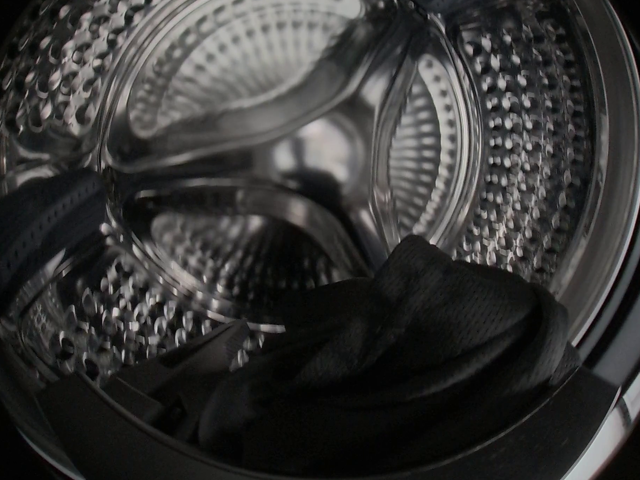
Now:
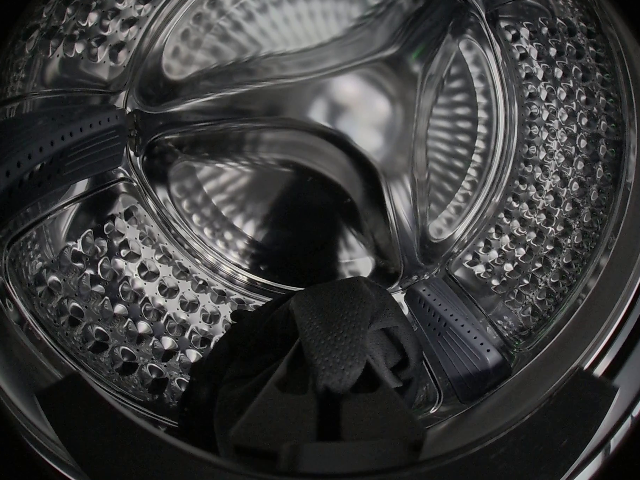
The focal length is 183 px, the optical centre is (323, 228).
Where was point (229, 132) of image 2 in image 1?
[204, 190]
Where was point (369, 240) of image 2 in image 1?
[343, 268]
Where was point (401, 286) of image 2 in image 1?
hidden
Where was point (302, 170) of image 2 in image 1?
[273, 216]
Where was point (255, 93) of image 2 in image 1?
[221, 150]
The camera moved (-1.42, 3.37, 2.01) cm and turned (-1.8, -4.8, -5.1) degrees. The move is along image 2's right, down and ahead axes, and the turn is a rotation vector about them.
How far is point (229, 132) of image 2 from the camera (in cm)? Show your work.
Same point in image 1: (204, 190)
Lens distortion: too large to triangulate
Estimated depth: about 14.8 cm
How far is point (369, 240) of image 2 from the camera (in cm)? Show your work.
Same point in image 1: (343, 268)
Lens distortion: small
Corrected for the turn = (343, 268) rotated by (1.8, 4.8, 5.1) degrees = (355, 265)
Disparity in y = 265 - 240 = 25 px
Pixels from centre = 265 - 228 = 37 px
Depth = (focal length * move down - pixels from centre * move ahead) / disparity = (183 * 3.37 - 37 * 2.01) / 25 = (616.71 - 74.37) / 25 = 542.34 / 25 = 21.7 cm
